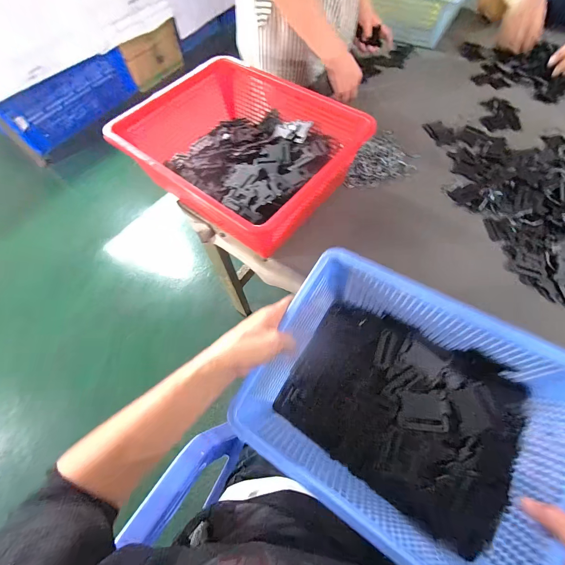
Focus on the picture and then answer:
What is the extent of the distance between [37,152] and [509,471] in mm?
2689

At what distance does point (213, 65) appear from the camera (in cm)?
57.8

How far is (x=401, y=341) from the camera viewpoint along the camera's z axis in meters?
0.349

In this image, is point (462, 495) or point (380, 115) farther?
point (380, 115)

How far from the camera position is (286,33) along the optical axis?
59.5 centimetres

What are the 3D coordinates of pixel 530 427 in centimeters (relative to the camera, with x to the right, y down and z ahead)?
(26.8, 15.7, 29.6)

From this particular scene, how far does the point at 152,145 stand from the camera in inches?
23.38

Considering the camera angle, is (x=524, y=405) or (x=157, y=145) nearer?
(x=524, y=405)

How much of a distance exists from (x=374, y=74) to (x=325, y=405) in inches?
33.87

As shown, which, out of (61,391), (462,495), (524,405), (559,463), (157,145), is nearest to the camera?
(559,463)

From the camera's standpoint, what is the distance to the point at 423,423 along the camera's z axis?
310mm

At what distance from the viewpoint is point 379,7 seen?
792 millimetres

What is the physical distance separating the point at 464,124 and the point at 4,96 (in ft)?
7.747

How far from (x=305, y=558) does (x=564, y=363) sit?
0.955ft

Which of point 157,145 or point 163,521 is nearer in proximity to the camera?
point 163,521

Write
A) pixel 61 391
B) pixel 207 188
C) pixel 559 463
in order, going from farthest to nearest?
pixel 61 391 > pixel 207 188 > pixel 559 463

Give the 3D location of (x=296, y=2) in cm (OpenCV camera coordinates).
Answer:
(2.7, -56.8, 55.6)

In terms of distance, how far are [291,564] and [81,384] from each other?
50.94 inches

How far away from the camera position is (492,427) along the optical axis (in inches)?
11.72

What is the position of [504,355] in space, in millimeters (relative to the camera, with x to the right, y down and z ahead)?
(247, 81, 305)

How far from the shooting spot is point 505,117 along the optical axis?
0.651 metres

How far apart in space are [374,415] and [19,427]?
4.479 feet

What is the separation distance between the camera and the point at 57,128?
1.865 meters
